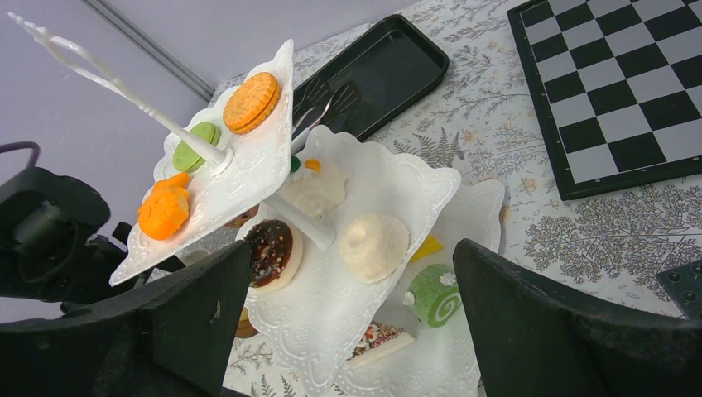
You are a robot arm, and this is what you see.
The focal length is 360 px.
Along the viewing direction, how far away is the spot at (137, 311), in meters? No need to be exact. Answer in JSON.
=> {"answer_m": 0.07}
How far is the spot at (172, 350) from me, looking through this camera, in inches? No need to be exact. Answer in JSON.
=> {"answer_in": 3}
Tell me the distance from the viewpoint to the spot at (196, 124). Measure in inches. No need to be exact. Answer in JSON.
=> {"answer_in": 12}
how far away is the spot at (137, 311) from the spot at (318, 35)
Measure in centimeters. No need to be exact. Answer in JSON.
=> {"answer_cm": 83}
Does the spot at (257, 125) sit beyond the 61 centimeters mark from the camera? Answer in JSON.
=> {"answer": false}
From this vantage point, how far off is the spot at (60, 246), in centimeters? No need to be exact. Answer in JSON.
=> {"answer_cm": 31}
